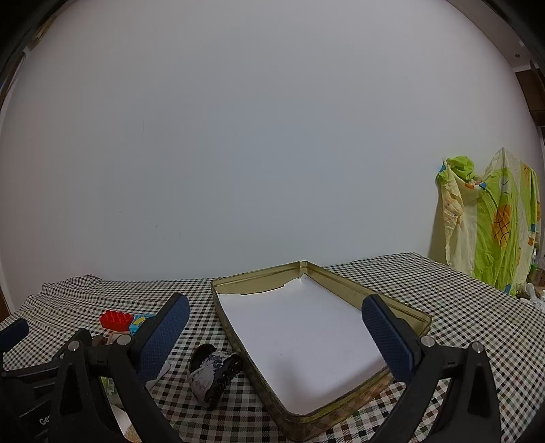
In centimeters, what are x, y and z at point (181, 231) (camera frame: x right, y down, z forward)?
(-23.5, -0.4, 48.8)

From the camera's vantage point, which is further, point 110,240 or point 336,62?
point 110,240

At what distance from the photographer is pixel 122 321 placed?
27.3 centimetres

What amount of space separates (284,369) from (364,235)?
42.7 centimetres

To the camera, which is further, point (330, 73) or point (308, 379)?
point (330, 73)

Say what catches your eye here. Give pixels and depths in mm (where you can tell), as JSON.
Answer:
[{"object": "gold tin tray", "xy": [402, 312]}, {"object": "black hair clip", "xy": [213, 373], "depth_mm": 193}]

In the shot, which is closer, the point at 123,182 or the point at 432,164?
the point at 123,182

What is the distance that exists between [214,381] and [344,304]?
9.60 inches

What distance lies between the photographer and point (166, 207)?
1.547ft

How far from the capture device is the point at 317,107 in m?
0.445

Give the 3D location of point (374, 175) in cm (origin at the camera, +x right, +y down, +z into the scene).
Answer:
(26.3, -15.3, 50.3)

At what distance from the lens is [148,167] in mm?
441

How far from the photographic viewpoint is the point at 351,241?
0.537 meters

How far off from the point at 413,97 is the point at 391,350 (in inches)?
28.37

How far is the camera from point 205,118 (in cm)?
42.6

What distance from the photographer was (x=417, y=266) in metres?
0.457

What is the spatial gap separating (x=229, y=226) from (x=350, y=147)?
36.2 centimetres

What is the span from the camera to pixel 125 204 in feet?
1.493
